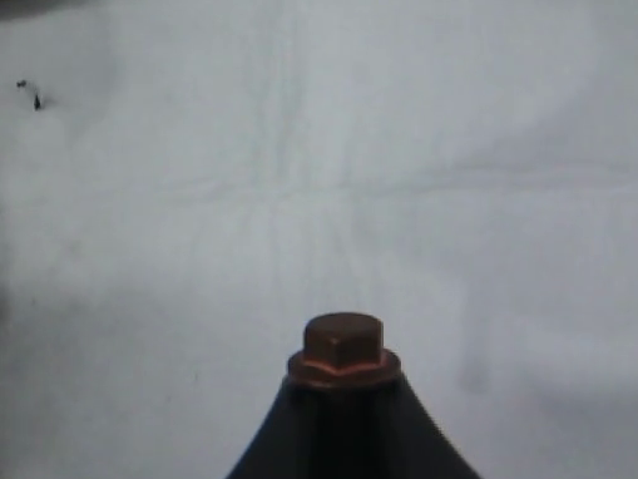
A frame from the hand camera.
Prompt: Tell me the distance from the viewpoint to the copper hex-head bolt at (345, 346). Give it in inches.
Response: The depth is 3.9 in.

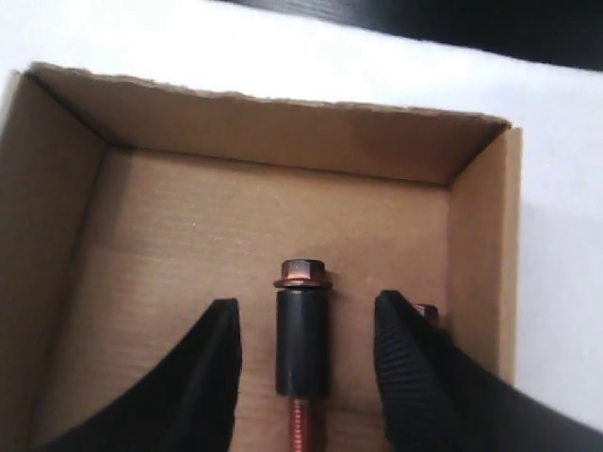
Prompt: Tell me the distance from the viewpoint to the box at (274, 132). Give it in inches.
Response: The depth is 5.9 in.

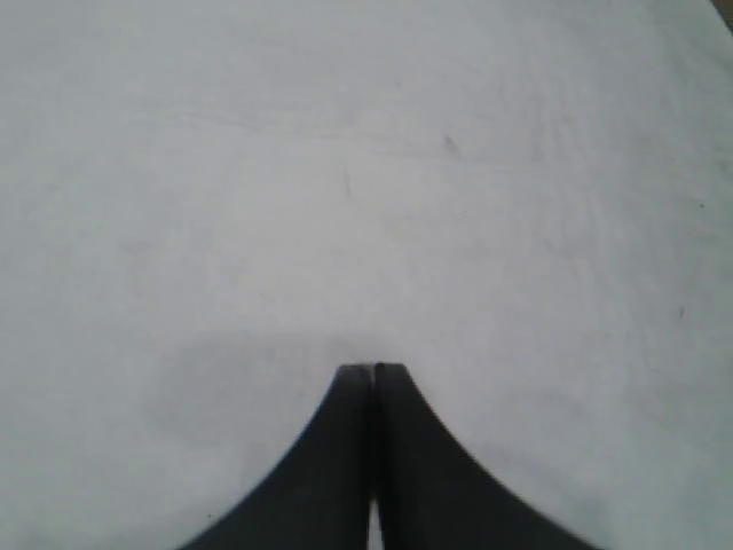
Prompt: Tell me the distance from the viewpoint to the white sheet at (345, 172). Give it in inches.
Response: The depth is 9.5 in.

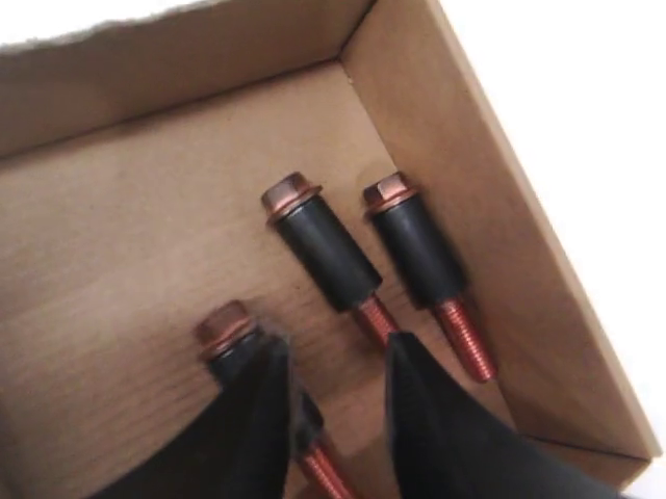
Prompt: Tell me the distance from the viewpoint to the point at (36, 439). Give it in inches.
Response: The depth is 5.3 in.

